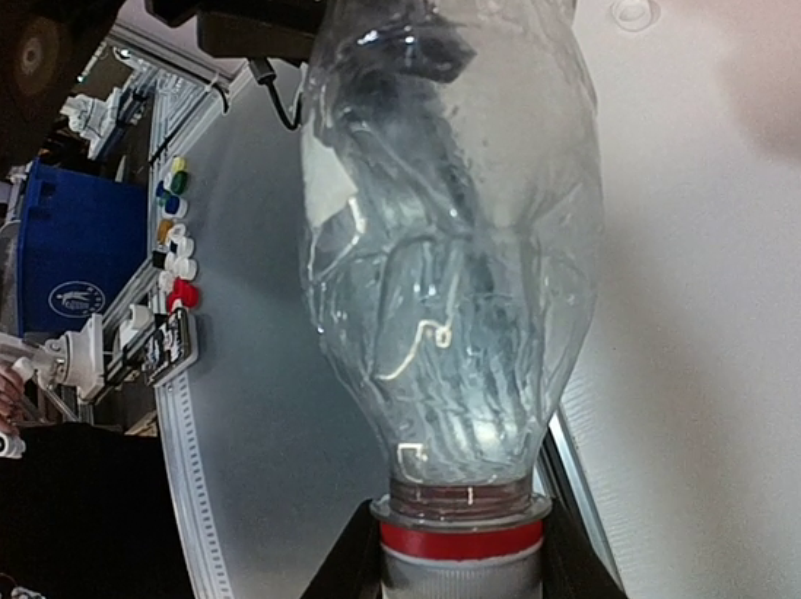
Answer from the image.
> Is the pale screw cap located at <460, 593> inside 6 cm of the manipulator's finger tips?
Yep.
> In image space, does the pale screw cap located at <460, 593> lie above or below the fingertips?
Below.
